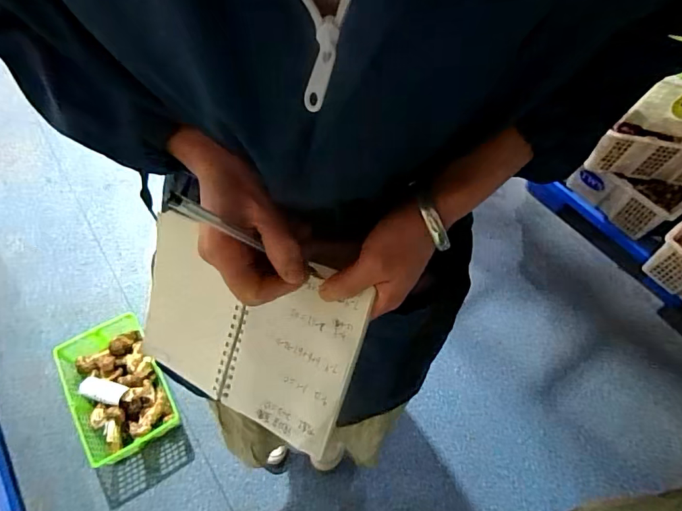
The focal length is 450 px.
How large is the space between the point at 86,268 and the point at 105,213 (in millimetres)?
197

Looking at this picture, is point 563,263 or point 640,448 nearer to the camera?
point 640,448

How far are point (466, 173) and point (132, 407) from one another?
3.636 ft

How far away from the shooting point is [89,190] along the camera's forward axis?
4.886 ft

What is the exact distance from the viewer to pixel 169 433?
1.146 metres

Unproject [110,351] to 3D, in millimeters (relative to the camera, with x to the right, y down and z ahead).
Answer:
(-611, 254, 1192)

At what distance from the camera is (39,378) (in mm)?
1203

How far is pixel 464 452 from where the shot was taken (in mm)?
1180

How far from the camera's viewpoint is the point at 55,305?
1308 mm

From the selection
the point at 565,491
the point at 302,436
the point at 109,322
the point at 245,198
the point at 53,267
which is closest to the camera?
the point at 245,198

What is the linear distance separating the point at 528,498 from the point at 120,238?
53.91 inches

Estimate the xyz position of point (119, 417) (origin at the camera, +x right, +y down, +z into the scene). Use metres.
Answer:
(-0.539, 0.394, 1.097)

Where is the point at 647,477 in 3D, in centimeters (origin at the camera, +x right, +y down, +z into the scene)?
(77.6, 56.2, 113.9)

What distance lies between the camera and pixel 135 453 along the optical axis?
111.9cm

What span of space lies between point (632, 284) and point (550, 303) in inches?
10.82

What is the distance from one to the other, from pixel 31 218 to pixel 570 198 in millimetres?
1736

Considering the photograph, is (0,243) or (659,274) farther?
(0,243)

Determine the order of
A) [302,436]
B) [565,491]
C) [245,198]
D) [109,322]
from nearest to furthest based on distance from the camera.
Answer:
[245,198], [302,436], [565,491], [109,322]

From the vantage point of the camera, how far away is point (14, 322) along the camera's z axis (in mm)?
1267

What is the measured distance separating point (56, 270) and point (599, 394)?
5.333ft

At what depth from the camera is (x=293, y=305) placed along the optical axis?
37.0 centimetres

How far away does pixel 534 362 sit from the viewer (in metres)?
1.311

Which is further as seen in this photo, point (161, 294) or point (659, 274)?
point (659, 274)
